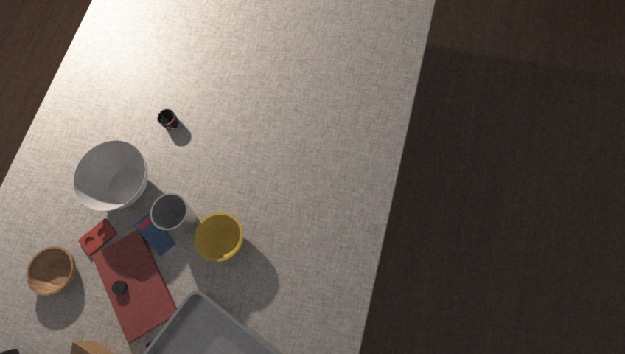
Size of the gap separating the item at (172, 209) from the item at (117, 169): 4.9 centimeters
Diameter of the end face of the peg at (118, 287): 2.8 centimeters
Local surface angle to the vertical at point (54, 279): 90°
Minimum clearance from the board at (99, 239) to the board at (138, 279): 0.8 centimeters
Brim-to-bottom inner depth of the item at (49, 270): 3.1 centimeters
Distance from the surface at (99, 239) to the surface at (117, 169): 16.1 centimeters
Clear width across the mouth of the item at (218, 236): 9.1 centimeters
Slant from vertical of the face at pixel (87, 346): 1°
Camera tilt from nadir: 19°
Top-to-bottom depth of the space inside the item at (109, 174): 7.4 centimeters
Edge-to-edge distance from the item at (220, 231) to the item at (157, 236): 6.8 centimeters
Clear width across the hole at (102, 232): 2.3 centimeters
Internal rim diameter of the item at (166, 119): 3.8 centimeters
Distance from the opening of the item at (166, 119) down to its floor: 3.1 centimeters
